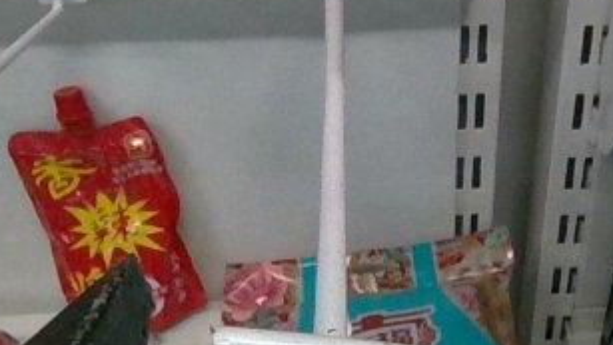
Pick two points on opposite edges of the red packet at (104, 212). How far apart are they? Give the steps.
Actual size ≈ 8.4 cm
Edges: (48, 234), (172, 186)
Size in the image = sqrt((172 - 48)^2 + (234 - 186)^2) = 133 px
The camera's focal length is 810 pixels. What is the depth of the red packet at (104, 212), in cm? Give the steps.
Depth = focal length * actual size / size in the image = 810 * 8.4 / 133 = 51.2 cm
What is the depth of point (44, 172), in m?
0.497
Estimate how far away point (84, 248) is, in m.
0.513
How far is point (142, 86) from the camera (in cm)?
48.5
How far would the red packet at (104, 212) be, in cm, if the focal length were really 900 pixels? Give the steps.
Depth = focal length * actual size / size in the image = 900 * 8.4 / 133 = 56.8 cm
